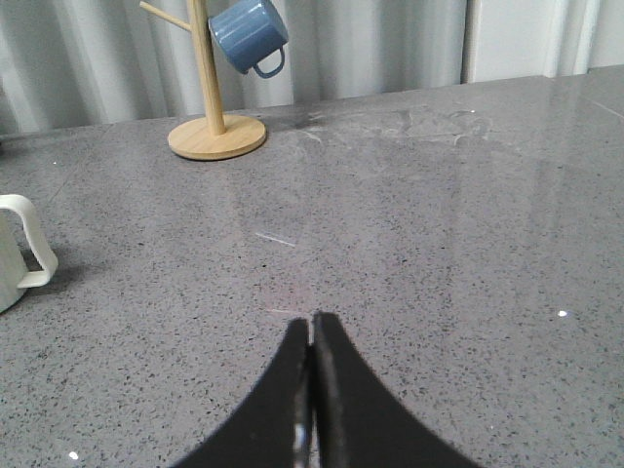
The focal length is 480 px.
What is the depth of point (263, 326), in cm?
33.6
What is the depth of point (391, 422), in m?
0.070
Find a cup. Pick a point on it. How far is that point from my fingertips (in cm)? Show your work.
Where the fingertips would meet: at (321, 354), depth ≈ 11.7 cm
Cup: at (248, 29), depth ≈ 52.5 cm
Forward = object depth − fingertip depth = 52.5 − 11.7 = 40.8 cm
Right of the fingertips ≈ -6.9 cm
Down from the fingertips ≈ -24.2 cm
Straight-line distance = √(forward² + right² + down²) = √(40.8² + (-6.9)² + (-24.2)²) = 47.9 cm
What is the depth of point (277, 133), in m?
0.648
